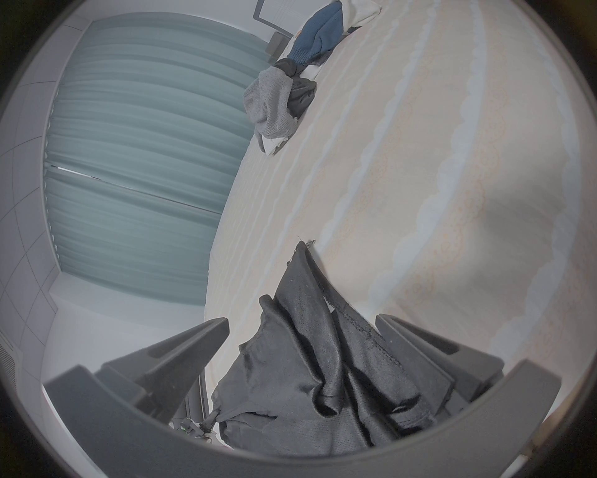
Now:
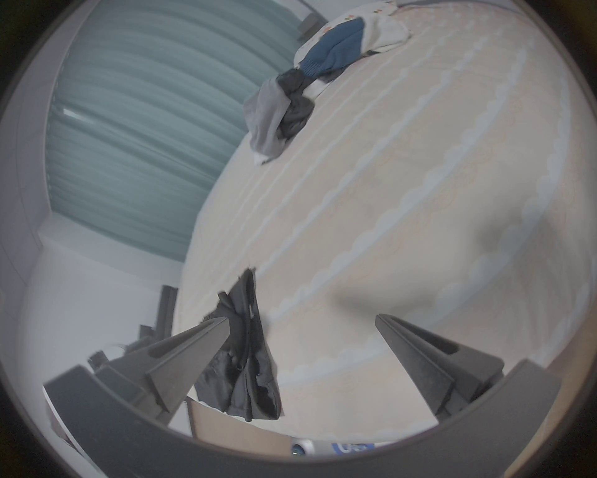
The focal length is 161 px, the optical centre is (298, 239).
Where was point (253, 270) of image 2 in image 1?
[309, 244]
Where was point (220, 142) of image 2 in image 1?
[218, 175]
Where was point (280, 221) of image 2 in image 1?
[331, 167]
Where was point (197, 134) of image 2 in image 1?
[193, 171]
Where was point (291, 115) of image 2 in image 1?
[298, 89]
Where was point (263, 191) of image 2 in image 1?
[288, 166]
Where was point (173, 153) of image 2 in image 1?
[173, 195]
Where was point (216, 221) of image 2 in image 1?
[231, 240]
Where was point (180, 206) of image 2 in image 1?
[189, 248]
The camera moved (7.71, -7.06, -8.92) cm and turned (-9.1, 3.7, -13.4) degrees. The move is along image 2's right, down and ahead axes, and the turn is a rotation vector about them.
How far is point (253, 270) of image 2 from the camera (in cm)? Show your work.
In image 1: (309, 244)
Lens distortion: small
Corrected for the turn = (309, 244) rotated by (9.1, -3.7, 13.4) degrees = (300, 220)
Shift in y = 220 - 270 = -50 px
Pixels from centre = 220 - 239 = -19 px
Depth = (focal length · move down - pixels from centre · move ahead) / shift = (161 · (-7.06) - (-19) · (-8.92)) / (-50) = (-1136.66 - 169.48) / (-50) = -1306.14 / (-50) = 26.1 cm
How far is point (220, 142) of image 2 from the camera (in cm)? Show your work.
In image 1: (218, 175)
Lens distortion: too large to triangulate
Depth by eye ≈ 127.3 cm
